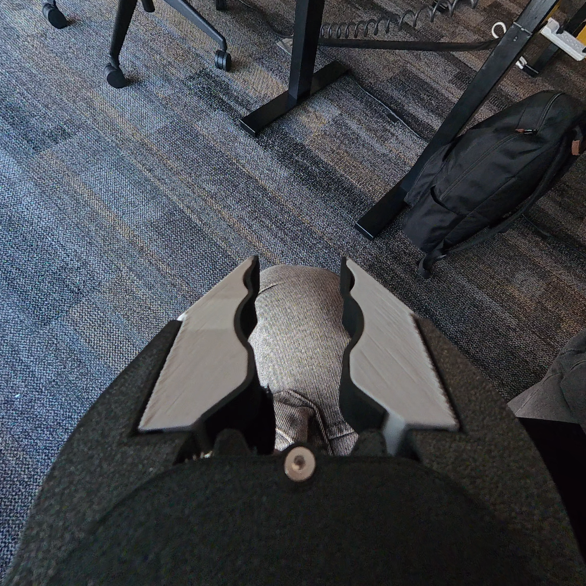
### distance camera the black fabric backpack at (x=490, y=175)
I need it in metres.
Roughly 0.616 metres.

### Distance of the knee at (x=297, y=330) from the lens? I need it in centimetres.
Maybe 26.0 centimetres.

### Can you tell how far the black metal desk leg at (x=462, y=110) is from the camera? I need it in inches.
Around 26.2 inches.

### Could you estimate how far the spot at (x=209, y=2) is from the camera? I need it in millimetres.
I'd say 1218 millimetres.

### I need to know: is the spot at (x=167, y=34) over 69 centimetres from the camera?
yes

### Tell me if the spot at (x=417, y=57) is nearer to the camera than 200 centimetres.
yes

